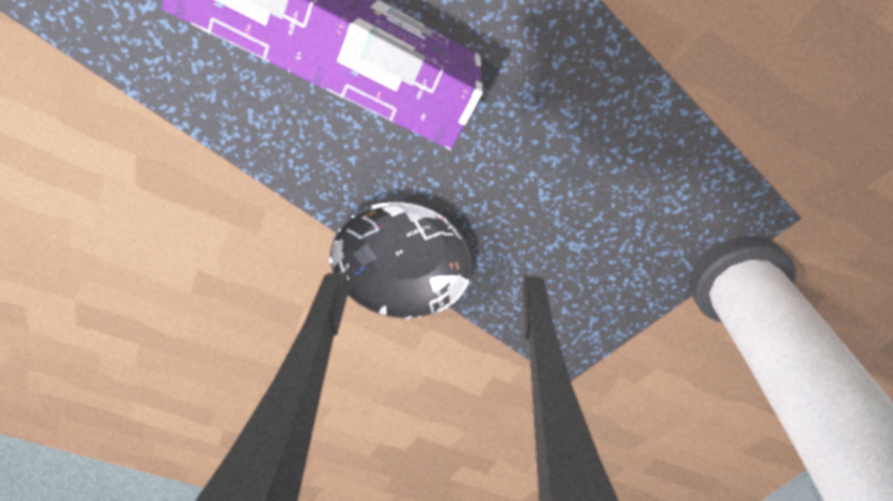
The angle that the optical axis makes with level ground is 56°.
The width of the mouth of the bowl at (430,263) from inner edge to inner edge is 0.118m.
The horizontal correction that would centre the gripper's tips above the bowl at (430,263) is 0.180m.
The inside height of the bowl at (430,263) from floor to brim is 0.027m.
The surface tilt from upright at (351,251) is 46°.
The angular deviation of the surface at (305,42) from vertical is 90°.
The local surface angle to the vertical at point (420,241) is 90°.
